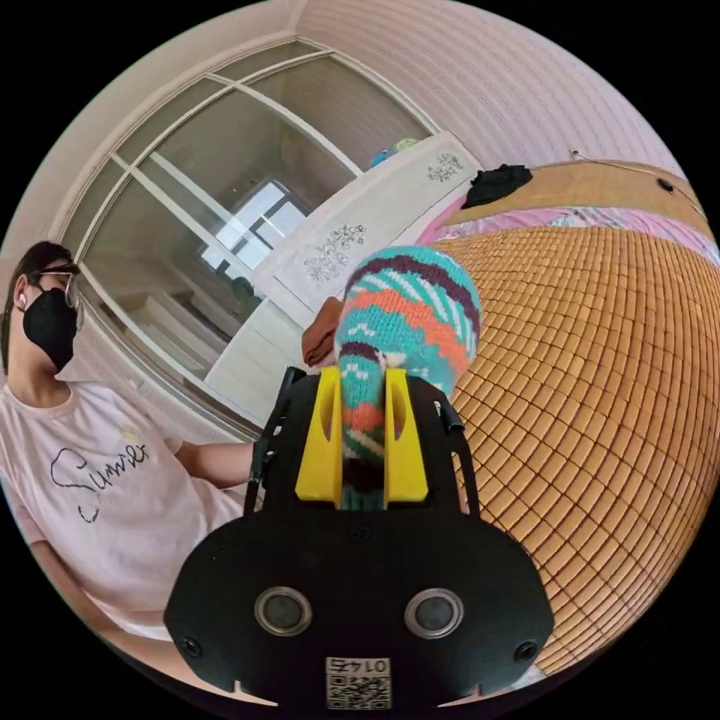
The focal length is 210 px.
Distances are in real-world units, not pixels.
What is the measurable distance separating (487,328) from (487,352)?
70 mm

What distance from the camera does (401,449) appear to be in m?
0.072

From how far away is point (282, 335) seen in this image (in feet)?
4.262

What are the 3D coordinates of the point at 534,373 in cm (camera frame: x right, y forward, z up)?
(29.1, 28.3, -1.1)

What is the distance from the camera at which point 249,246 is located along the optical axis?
1.054 m

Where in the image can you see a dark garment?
[496, 184]

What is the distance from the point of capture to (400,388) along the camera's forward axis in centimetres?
9.7

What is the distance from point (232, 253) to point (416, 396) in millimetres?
1423

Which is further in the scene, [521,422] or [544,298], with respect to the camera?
[544,298]

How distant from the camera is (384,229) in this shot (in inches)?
42.48

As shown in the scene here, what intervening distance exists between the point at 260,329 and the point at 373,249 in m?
0.850

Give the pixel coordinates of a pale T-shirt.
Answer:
(90,480)

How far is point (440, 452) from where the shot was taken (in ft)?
0.230

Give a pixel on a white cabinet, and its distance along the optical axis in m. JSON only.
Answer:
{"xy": [352, 240], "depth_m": 1.063}

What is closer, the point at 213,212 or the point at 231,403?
the point at 213,212

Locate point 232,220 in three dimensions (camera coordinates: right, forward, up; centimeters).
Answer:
(-78.1, 95.0, 88.6)

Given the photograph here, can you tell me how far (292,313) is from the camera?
1.130m

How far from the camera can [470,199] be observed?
0.945 m

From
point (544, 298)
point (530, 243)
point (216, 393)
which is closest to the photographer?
point (544, 298)

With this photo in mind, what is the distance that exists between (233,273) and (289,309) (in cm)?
45.5
